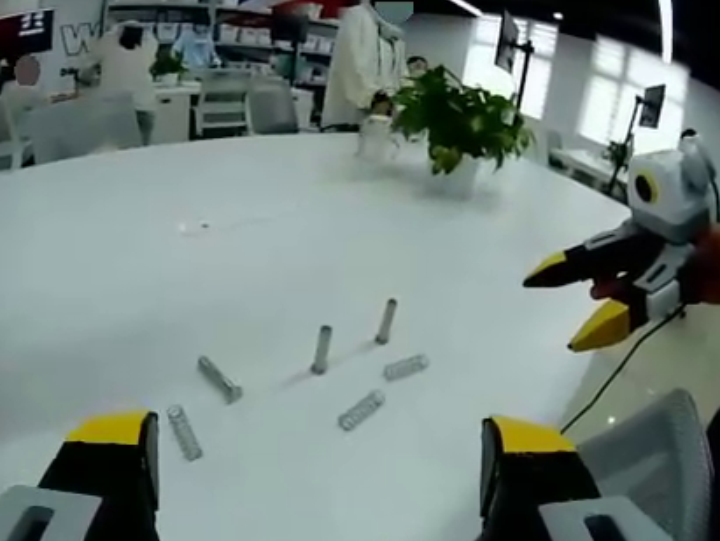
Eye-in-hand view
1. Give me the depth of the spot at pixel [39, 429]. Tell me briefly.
21.7 cm, roughly.
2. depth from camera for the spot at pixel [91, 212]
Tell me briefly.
Somewhere near 56.4 cm.
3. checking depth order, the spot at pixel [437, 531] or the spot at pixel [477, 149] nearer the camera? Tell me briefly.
The nearer one is the spot at pixel [437, 531].
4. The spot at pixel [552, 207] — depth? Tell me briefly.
Depth: 112.5 cm.
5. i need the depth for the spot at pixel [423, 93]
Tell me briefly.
Close to 85.8 cm.
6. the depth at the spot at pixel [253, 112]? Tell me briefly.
Around 250.6 cm.
